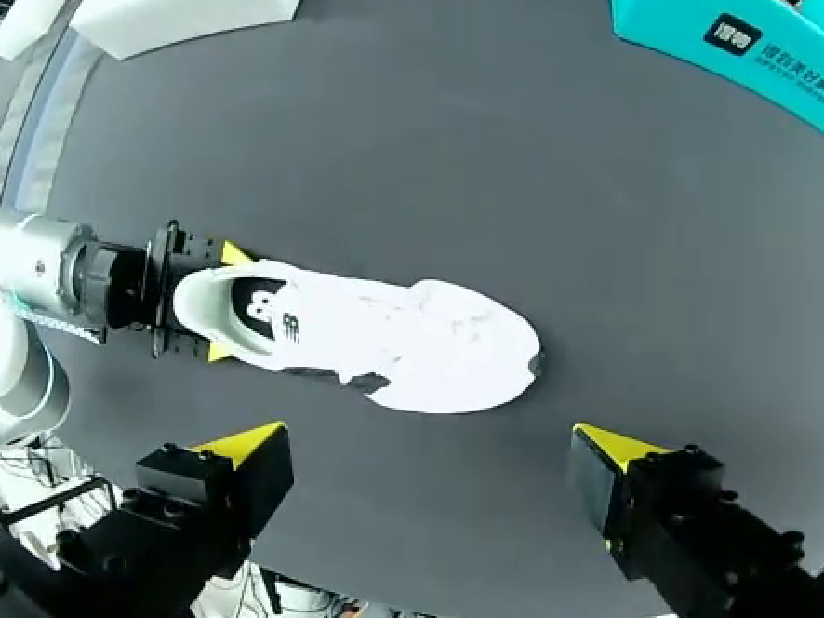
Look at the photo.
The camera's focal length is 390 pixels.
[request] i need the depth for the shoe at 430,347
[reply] Roughly 27.5 cm
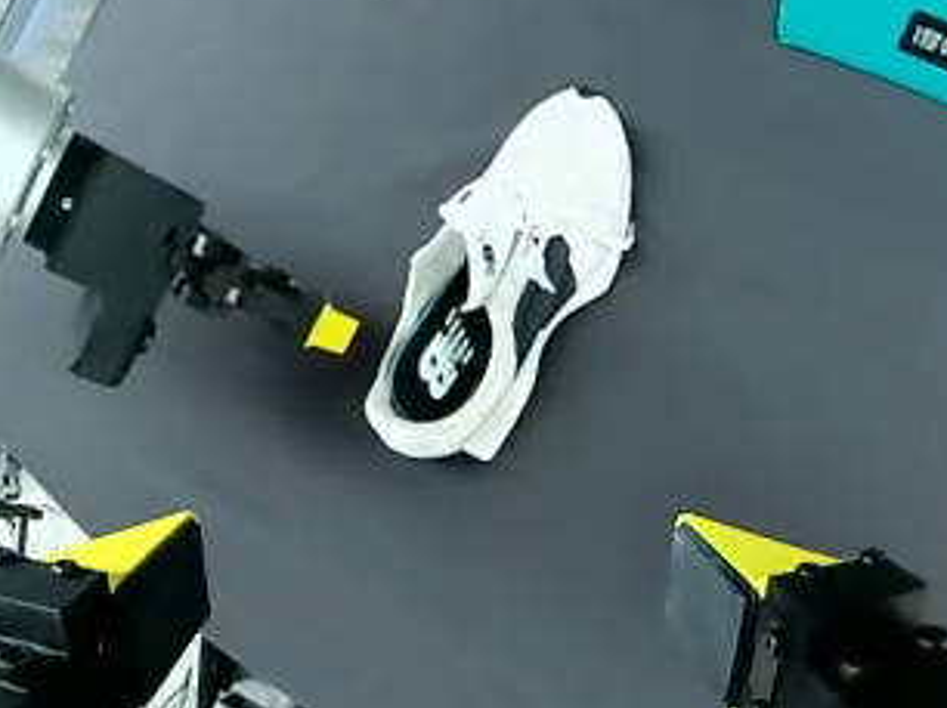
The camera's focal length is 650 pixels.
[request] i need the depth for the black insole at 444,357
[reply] Roughly 44.3 cm
